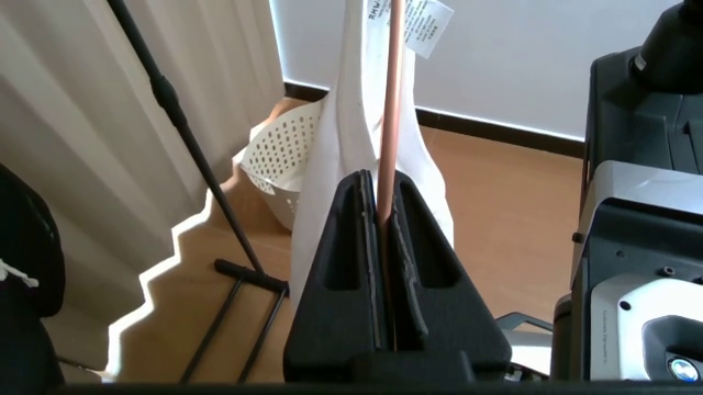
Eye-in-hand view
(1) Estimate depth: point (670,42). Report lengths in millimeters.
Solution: 380
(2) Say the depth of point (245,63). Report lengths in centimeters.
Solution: 139.5
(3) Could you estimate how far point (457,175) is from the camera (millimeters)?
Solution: 1458
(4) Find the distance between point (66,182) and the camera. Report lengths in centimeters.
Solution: 84.1
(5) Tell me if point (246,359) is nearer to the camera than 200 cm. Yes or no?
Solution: Yes
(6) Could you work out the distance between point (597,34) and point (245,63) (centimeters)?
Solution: 121.2
